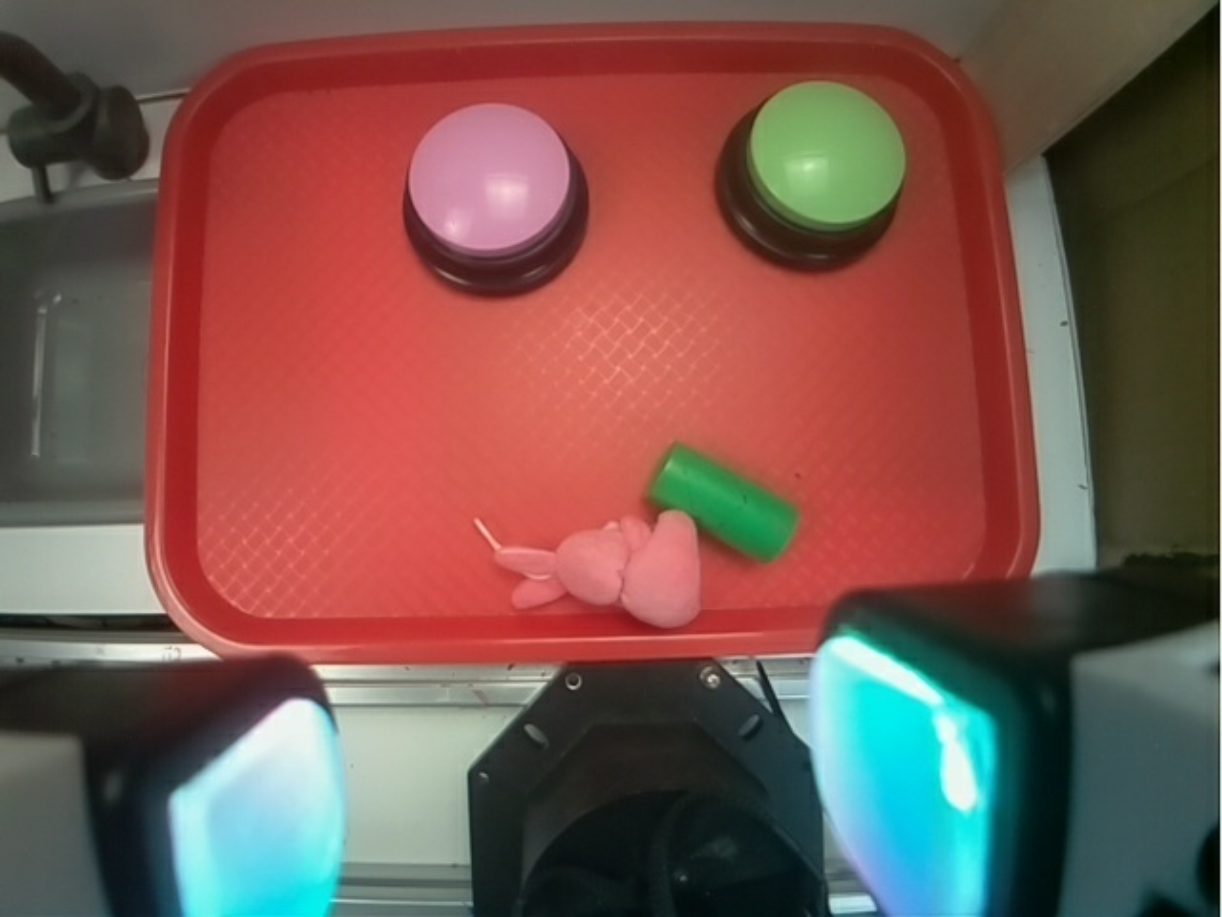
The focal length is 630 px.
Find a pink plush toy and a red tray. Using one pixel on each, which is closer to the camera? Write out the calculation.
Pink plush toy: pixel (623, 566), depth ~ 26.6 cm
Red tray: pixel (266, 383), depth ~ 29.6 cm
Comparison: 26.6 < 29.6
Answer: pink plush toy
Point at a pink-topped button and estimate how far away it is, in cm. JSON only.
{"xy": [493, 197], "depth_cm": 26.8}
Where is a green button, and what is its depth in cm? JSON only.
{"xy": [821, 169], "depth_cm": 26.4}
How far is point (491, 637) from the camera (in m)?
0.279
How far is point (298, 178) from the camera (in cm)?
30.2
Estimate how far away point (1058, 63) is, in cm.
24.3
